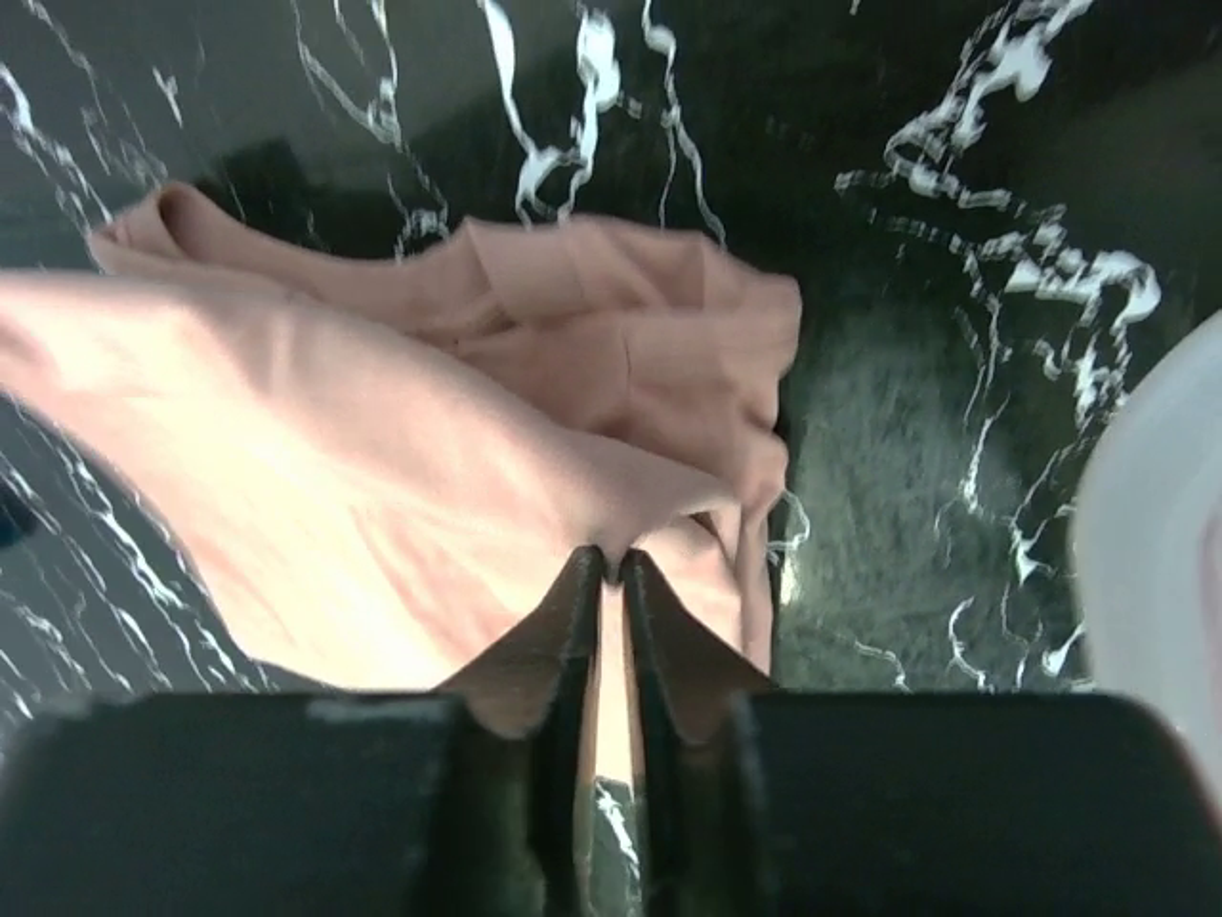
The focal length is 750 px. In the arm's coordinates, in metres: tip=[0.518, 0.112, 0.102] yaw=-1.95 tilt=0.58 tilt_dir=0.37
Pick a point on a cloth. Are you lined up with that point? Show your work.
Cloth: pixel (375, 447)
Spot straight below the gripper: (724, 421)
Error right in the picture ≈ -0.089 m
Error up in the picture ≈ -0.005 m
Picture right, in the arm's axes = (cos(yaw), sin(yaw)) = (cos(-1.95), sin(-1.95)) = (-0.370, -0.929)
Picture up, in the arm's axes = (-sin(yaw), cos(yaw)) = (0.929, -0.370)
Move = error right * picture right + error up * picture up = -0.089 * (-0.370, -0.929) + (-0.005) * (0.929, -0.370) = (0.028, 0.085) m
New position = tip + move = (0.518, 0.112) + (0.028, 0.085) = (0.546, 0.197) m
Length of the move = sqrt(0.028^2 + 0.085^2) = 0.089 m
Lined up (within 0.02 m)? 0.089 >= 0.02, so no
